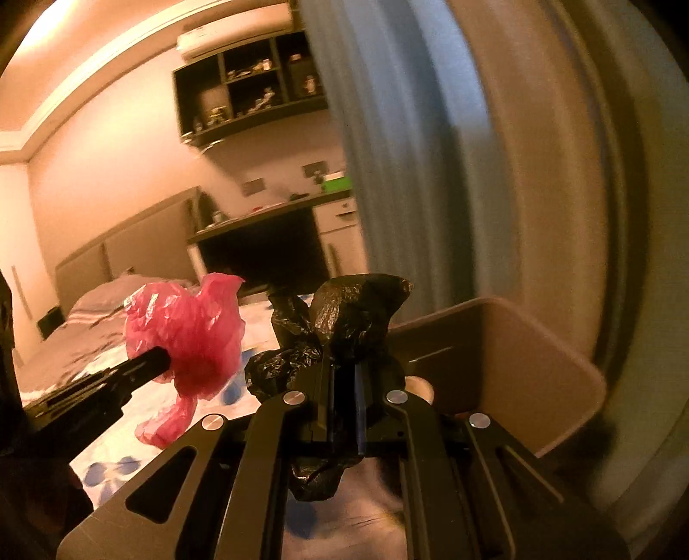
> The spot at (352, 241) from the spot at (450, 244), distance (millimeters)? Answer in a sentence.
The estimated distance from the spot at (450, 244) to the spot at (352, 241) is 817 millimeters.
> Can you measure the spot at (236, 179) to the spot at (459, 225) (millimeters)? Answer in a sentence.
The straight-line distance between the spot at (236, 179) and the spot at (459, 225) is 1618 millimeters.
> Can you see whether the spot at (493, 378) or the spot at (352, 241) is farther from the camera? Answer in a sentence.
From the camera's viewpoint, the farther of the spot at (493, 378) and the spot at (352, 241) is the spot at (352, 241).
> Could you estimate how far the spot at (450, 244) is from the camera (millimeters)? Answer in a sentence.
Seen from the camera, the spot at (450, 244) lies at a depth of 595 millimeters.
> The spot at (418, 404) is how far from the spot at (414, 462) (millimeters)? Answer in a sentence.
Taking depth into account, the spot at (414, 462) and the spot at (418, 404) are 24 millimeters apart.
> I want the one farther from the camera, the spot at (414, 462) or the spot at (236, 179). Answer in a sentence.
Between the spot at (414, 462) and the spot at (236, 179), the greater distance from the camera belongs to the spot at (236, 179).
